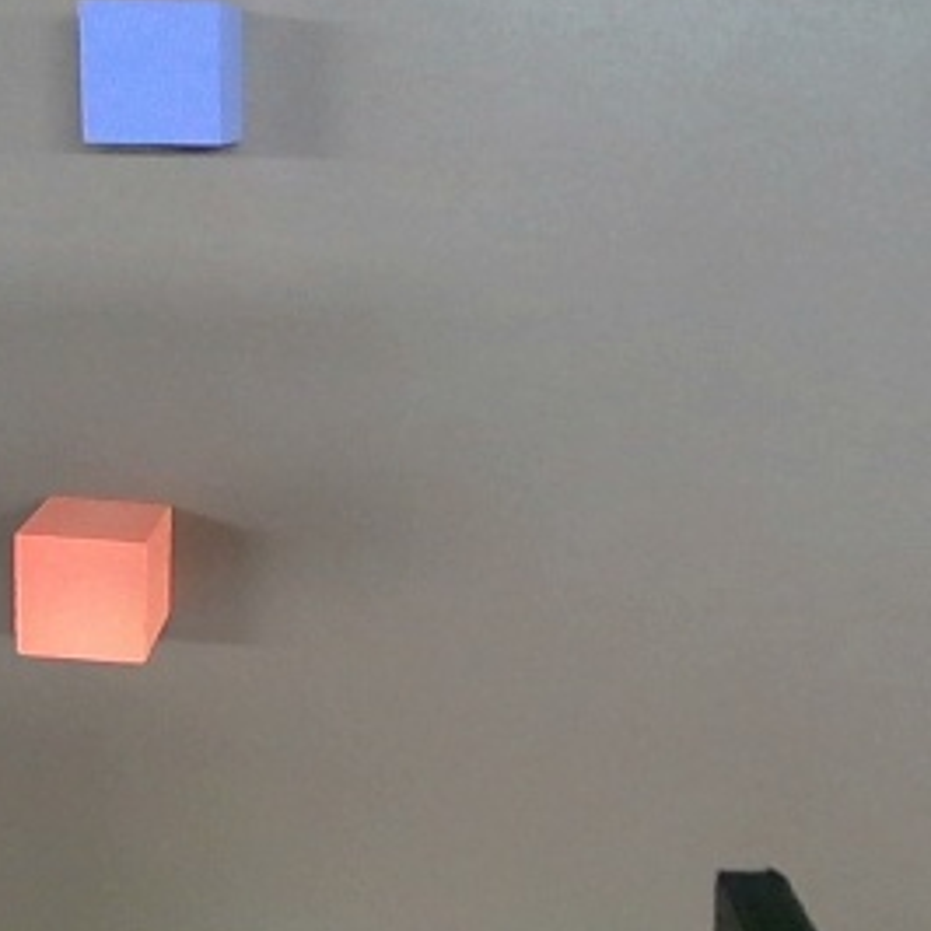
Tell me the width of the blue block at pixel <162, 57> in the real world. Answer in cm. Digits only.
6.6
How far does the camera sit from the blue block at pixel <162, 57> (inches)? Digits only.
22.3
